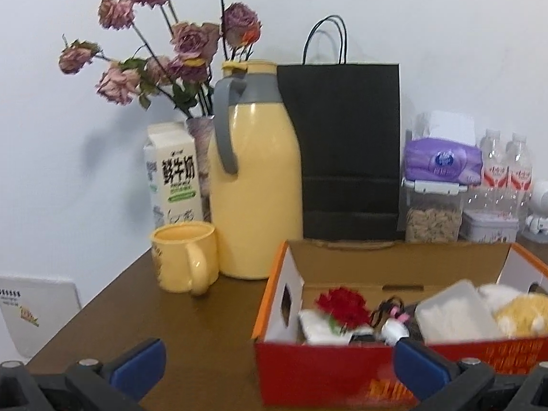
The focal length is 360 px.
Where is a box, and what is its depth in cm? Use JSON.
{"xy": [297, 374], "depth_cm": 26.4}
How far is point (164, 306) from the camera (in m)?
0.455
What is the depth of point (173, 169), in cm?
56.6
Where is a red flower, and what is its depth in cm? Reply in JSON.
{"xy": [345, 305], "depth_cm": 35.7}
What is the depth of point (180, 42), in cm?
45.1
